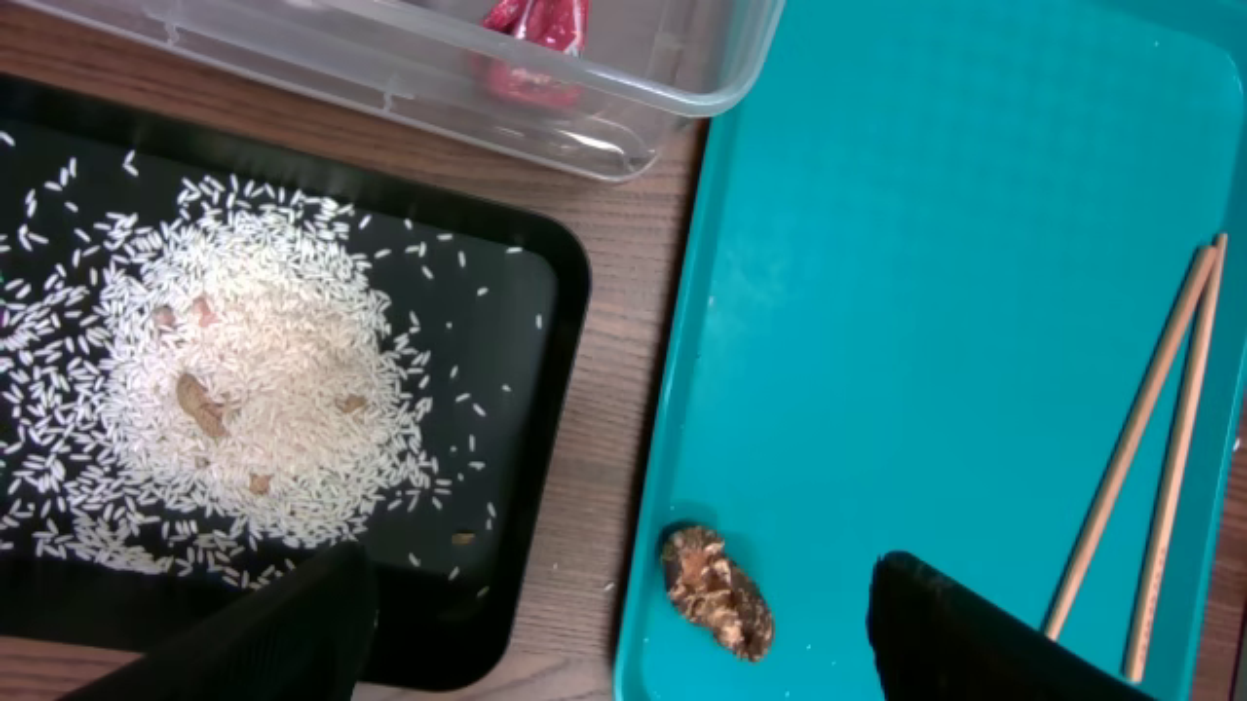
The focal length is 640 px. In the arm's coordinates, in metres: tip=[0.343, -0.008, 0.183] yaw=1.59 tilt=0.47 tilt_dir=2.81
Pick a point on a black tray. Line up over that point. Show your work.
Black tray: at (84, 604)
Spot straight below the gripper: (551, 426)
Offset right in the picture ~ -0.181 m
Offset up in the picture ~ -0.069 m
Picture right, in the arm's axes = (cos(yaw), sin(yaw)) = (cos(1.59), sin(1.59)) = (-0.019, 1.000)
Picture up, in the arm's axes = (-sin(yaw), cos(yaw)) = (-1.000, -0.019)
Move = offset right * picture right + offset up * picture up = -0.181 * (-0.019, 1.000) + (-0.069) * (-1.000, -0.019) = (0.072, -0.180) m
New position = tip + move = (0.343, -0.008) + (0.072, -0.180) = (0.415, -0.188) m
Length of the move = sqrt(0.072**2 + (-0.180)**2) = 0.194 m
Lined up to begin with (within 0.02 m)? 0.194 >= 0.02, so no
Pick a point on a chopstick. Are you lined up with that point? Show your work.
Chopstick: at (1201, 337)
Spot straight below the gripper: (551, 426)
Offset right in the picture ~ 0.342 m
Offset up in the picture ~ 0.040 m
Picture right, in the arm's axes = (cos(yaw), sin(yaw)) = (cos(1.59), sin(1.59)) = (-0.019, 1.000)
Picture up, in the arm's axes = (-sin(yaw), cos(yaw)) = (-1.000, -0.019)
Move = offset right * picture right + offset up * picture up = 0.342 * (-0.019, 1.000) + 0.040 * (-1.000, -0.019) = (-0.046, 0.341) m
New position = tip + move = (0.343, -0.008) + (-0.046, 0.341) = (0.297, 0.333) m
Length of the move = sqrt((-0.046)**2 + 0.341**2) = 0.344 m
Lined up (within 0.02 m)? 0.344 >= 0.02, so no
